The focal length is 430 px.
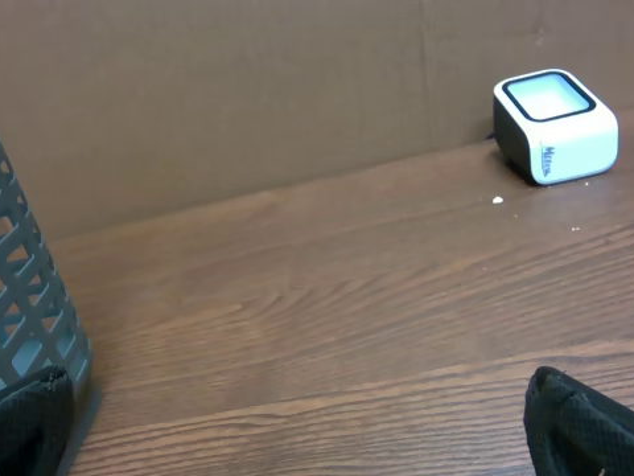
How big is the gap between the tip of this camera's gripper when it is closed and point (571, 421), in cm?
5.3

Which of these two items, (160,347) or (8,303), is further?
(160,347)

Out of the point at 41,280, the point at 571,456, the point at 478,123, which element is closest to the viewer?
the point at 571,456

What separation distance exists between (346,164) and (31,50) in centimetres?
44.1

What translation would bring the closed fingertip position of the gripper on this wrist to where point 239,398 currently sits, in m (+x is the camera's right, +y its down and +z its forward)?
(-0.051, 0.083, 0.214)

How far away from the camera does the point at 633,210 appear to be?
1.318ft

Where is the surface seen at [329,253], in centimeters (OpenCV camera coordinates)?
(1.2, 1.6, 44.8)

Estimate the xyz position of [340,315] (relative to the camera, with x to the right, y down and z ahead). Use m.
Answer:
(0.019, 0.065, 0.364)

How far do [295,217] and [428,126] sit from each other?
232 millimetres

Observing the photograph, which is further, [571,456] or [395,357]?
[395,357]

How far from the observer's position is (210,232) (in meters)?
0.546

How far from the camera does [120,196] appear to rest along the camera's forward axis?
0.626 metres

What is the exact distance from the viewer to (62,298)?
0.957 feet

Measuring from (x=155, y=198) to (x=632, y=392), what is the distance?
0.586 metres

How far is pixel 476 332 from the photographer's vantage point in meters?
0.319

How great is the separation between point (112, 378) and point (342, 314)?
0.202m

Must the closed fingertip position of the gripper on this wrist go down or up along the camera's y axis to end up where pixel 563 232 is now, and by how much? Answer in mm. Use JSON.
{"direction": "up", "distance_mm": 39}

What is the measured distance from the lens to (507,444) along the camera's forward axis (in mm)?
244

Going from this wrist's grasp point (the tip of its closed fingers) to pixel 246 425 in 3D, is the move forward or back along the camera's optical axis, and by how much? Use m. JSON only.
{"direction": "forward", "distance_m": 0.193}

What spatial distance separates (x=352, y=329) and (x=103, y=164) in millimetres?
458

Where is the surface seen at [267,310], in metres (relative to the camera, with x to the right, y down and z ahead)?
(-0.046, 0.066, 0.390)

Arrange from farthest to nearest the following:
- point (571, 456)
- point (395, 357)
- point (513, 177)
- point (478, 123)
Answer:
point (478, 123)
point (513, 177)
point (395, 357)
point (571, 456)

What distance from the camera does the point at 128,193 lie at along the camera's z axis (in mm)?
625

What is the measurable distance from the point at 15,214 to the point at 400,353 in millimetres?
271

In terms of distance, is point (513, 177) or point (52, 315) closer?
point (52, 315)

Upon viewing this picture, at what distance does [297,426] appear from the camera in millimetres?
280

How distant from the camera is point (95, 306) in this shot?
45.5 cm
